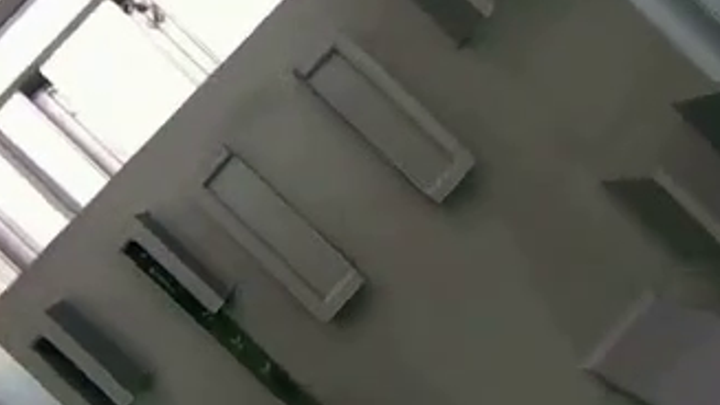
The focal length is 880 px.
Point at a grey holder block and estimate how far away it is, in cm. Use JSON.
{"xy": [340, 75], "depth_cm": 25.5}
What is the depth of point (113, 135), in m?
0.27
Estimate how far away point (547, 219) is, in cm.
26.5
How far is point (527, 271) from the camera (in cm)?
26.5
